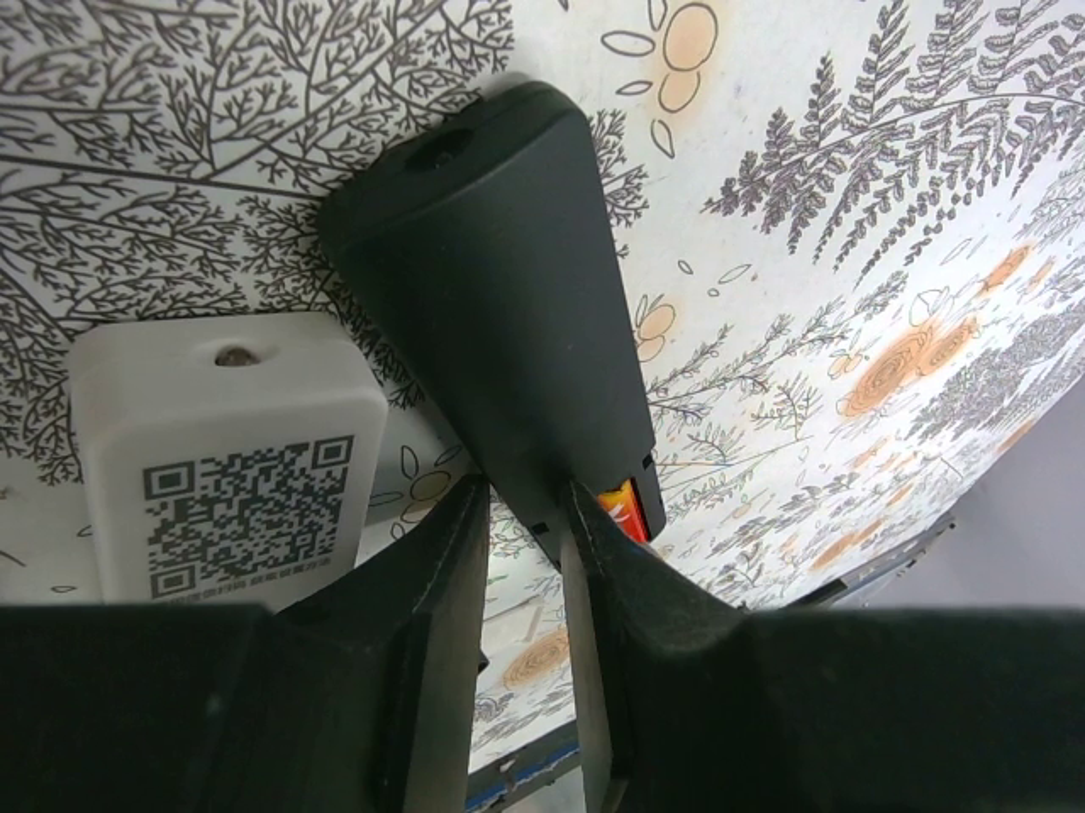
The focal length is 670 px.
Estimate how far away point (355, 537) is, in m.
0.104
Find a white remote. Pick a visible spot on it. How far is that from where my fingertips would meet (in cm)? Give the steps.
Where the fingertips would meet: pixel (523, 493), depth ≈ 14.9 cm
White remote: pixel (228, 432), depth ≈ 7.7 cm
Ahead = object depth - fingertip depth = 7.7 - 14.9 = -7.2 cm
Right of the fingertips ≈ -3.4 cm
Down from the fingertips ≈ -1.6 cm
Straight-line distance = sqrt(ahead^2 + right^2 + down^2) = sqrt((-7.2)^2 + (-3.4)^2 + (-1.6)^2) = 8.1 cm
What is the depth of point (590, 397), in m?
0.128
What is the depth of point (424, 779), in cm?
7.1
